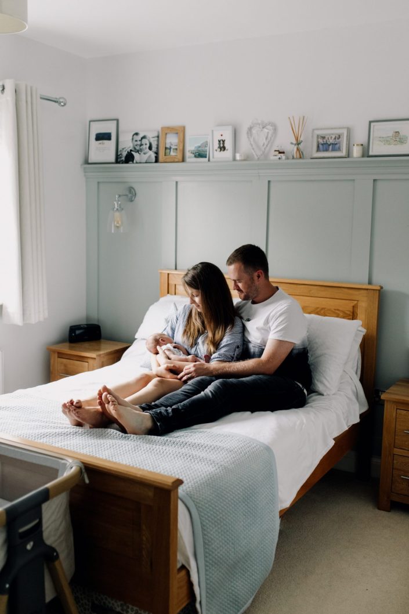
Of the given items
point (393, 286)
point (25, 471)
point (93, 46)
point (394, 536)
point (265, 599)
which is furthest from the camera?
point (93, 46)

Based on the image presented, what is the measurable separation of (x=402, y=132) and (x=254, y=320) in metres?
1.26

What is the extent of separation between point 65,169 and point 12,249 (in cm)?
79

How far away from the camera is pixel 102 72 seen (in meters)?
3.97

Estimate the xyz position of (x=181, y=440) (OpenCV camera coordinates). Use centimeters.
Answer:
(-8, 47, 208)

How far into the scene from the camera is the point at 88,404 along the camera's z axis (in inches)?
93.5

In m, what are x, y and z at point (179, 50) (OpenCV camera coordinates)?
(-0.16, -1.60, 3.69)

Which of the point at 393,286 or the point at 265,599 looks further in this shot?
the point at 393,286

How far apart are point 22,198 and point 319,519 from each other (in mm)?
2378

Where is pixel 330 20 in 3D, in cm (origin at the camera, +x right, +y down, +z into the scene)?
(66, -151, 311)

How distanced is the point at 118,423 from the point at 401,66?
7.62 ft

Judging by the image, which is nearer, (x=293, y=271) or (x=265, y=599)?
(x=265, y=599)

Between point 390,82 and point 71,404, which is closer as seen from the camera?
point 71,404

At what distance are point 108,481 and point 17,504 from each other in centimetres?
33

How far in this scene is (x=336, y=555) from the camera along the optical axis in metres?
2.47

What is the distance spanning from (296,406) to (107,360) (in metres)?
1.49

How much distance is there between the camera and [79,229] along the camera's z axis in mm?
4090

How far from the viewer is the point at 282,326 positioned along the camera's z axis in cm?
272

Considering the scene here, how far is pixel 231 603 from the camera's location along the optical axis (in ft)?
6.00

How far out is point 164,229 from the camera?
12.7ft

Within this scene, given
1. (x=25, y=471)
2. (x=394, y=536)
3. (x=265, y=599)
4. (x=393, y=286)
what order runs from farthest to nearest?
(x=393, y=286), (x=394, y=536), (x=265, y=599), (x=25, y=471)

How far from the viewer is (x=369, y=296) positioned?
10.4ft

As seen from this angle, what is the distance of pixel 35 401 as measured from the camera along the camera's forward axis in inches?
102
